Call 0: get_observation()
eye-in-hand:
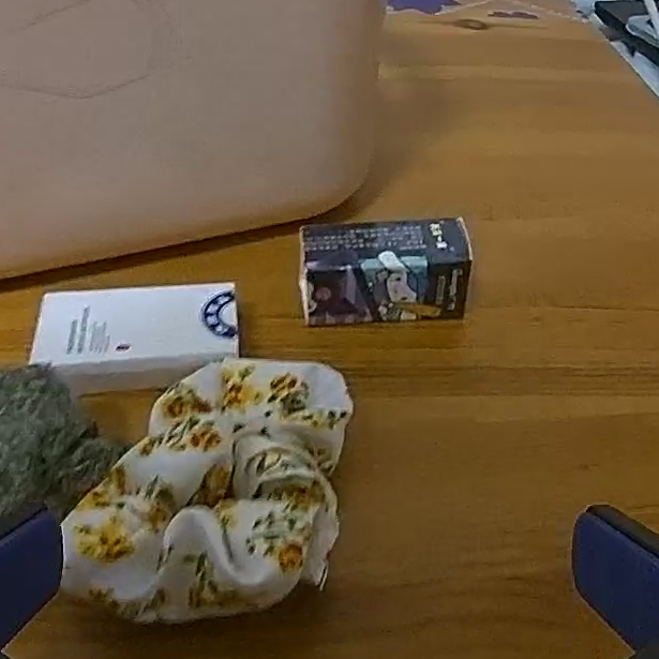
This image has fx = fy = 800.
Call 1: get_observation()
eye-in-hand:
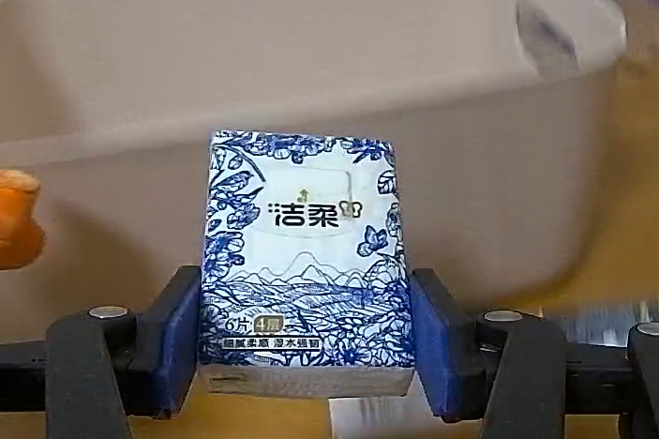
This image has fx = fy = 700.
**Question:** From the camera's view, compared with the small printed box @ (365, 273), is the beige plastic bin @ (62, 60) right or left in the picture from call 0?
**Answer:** Left.

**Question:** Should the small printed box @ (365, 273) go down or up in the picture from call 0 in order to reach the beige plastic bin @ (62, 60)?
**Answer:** Up.

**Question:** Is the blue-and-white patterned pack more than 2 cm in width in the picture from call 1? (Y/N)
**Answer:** Y.

